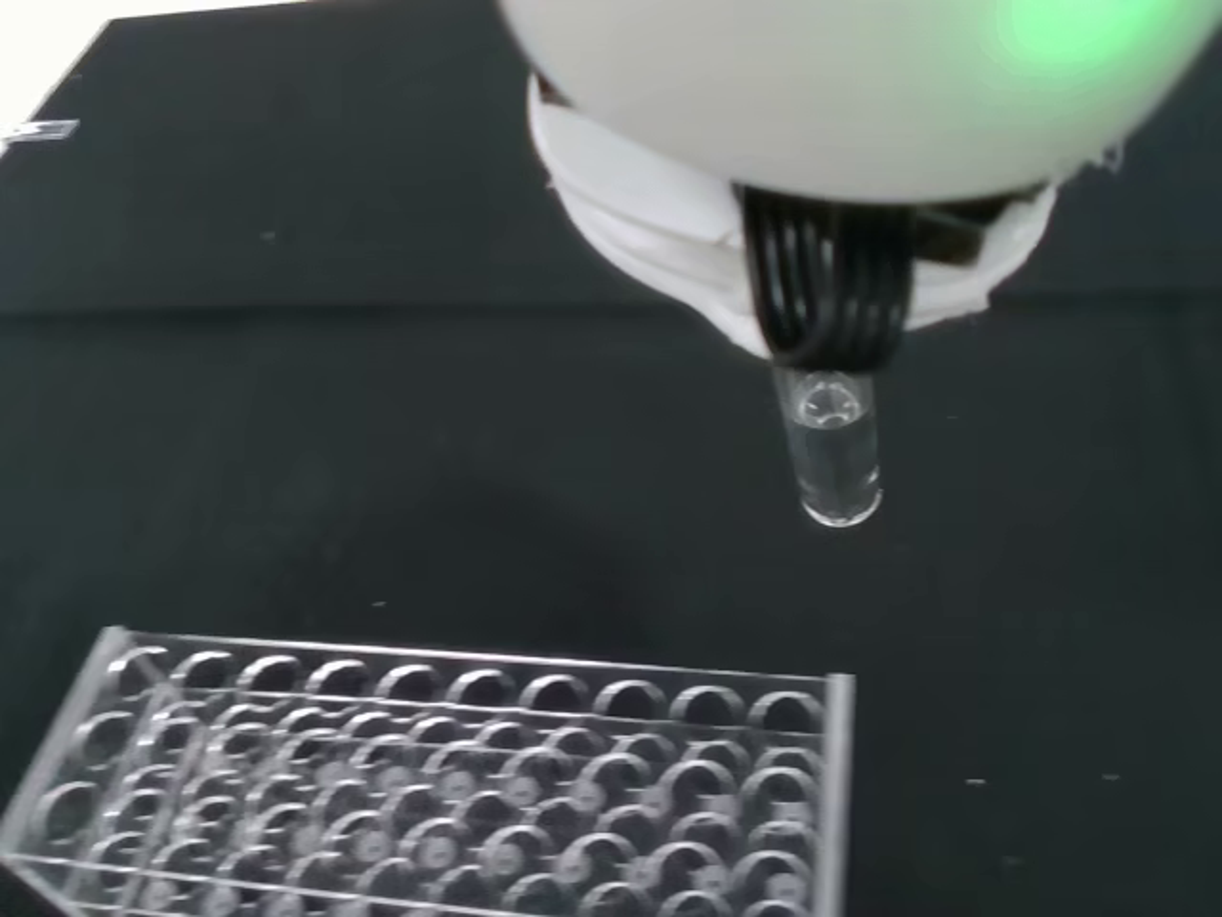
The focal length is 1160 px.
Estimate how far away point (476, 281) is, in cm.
61.6
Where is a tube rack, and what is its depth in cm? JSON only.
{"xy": [440, 784], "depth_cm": 41.3}
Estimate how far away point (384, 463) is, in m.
0.54
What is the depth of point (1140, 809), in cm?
38.7
